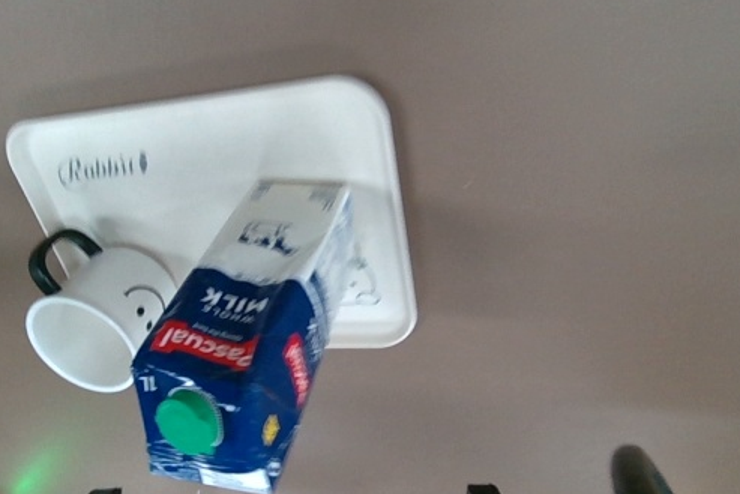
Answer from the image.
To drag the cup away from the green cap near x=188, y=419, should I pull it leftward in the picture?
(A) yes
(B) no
(A)

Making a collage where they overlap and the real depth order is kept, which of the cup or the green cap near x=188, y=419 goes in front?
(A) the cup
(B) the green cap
(B)

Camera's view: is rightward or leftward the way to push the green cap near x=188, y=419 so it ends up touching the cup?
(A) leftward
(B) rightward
(A)

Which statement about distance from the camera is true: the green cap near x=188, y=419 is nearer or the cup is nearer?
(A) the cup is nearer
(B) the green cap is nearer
(B)

